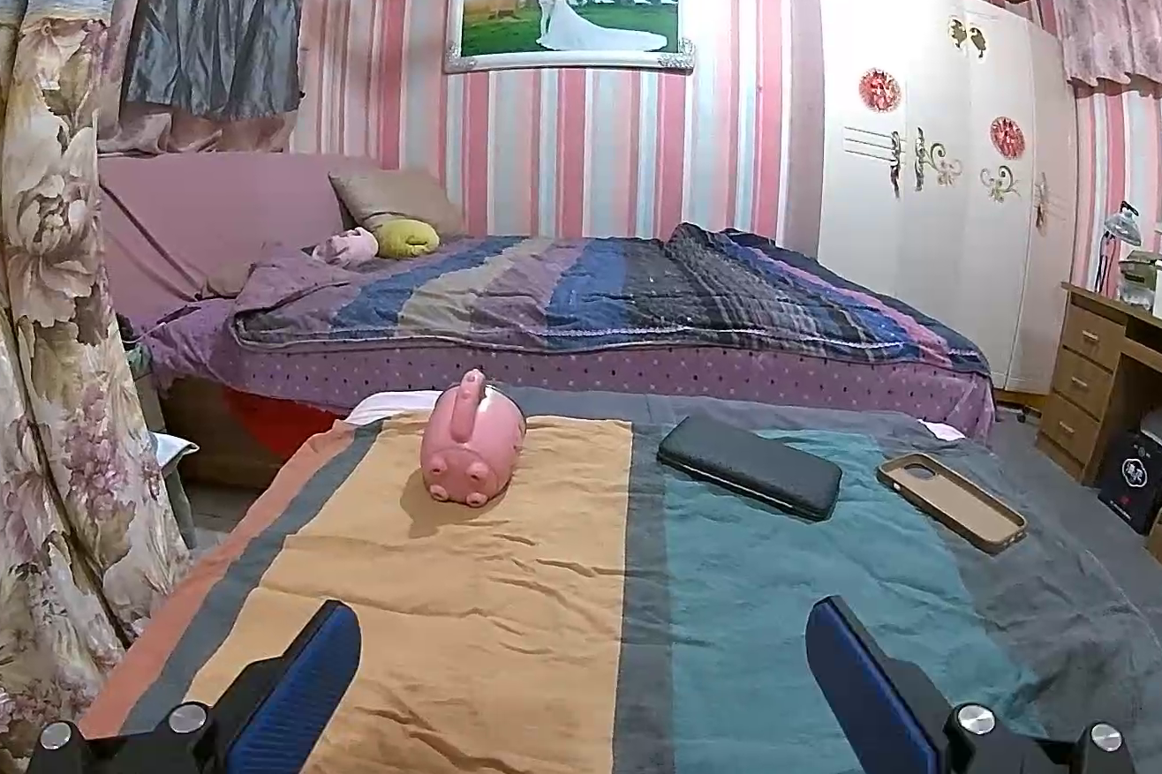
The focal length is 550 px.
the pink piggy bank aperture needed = 7.1 centimeters
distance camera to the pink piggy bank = 38.5 centimeters
